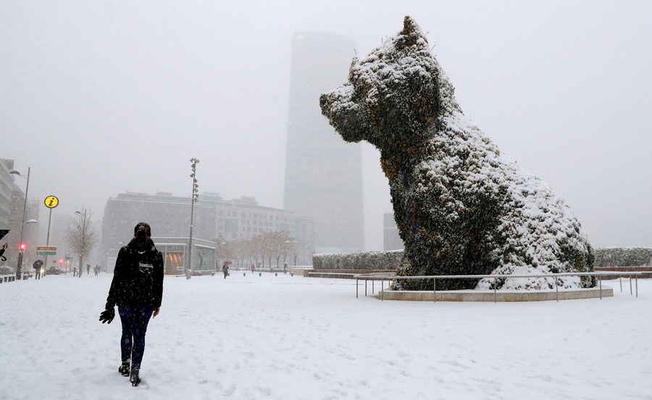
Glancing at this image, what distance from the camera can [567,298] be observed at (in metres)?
11.4

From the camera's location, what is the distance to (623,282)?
2270cm

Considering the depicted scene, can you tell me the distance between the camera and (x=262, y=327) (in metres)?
8.29

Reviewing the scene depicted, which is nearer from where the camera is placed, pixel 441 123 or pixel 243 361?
pixel 243 361

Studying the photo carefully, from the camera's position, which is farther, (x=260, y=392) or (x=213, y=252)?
(x=213, y=252)

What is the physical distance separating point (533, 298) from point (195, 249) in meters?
40.3

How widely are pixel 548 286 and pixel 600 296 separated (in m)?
1.48

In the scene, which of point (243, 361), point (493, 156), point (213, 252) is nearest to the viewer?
point (243, 361)

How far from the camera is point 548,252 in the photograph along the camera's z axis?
1176 cm

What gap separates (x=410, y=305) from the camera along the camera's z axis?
437 inches

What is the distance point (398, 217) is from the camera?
45.3 ft

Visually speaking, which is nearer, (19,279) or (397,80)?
(397,80)

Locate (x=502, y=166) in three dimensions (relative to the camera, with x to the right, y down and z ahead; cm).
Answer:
(516, -99, 1277)

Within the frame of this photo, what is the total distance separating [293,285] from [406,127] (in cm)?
1313

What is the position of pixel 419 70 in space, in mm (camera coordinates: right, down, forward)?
(2643, -3672, 12383)

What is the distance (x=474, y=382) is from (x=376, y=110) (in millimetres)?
9406

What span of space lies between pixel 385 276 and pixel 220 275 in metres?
40.9

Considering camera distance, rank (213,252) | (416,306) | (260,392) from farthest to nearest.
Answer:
(213,252) > (416,306) > (260,392)

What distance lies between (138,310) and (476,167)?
1019 centimetres

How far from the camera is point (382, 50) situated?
43.8 feet

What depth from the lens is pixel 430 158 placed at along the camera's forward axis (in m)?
12.7

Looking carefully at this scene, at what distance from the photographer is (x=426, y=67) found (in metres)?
12.6

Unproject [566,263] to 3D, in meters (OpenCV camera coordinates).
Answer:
(6.58, 1.73, 11.92)
